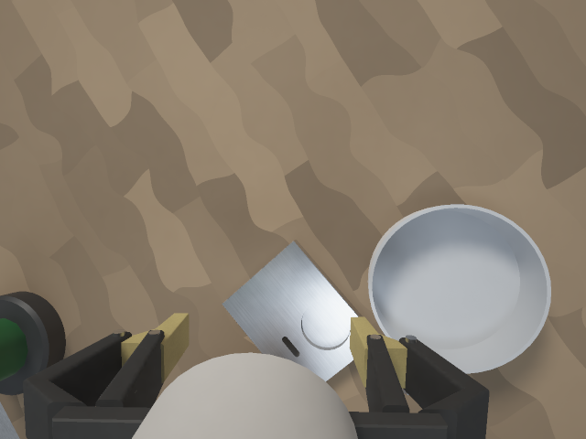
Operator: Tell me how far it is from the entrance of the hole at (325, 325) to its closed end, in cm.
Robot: 0.5
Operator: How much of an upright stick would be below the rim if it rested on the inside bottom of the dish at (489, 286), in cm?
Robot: 2.9
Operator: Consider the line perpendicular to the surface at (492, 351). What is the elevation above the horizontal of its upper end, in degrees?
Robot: 2
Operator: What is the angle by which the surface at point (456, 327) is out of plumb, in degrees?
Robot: 90
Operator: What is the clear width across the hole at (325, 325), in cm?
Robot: 3.7
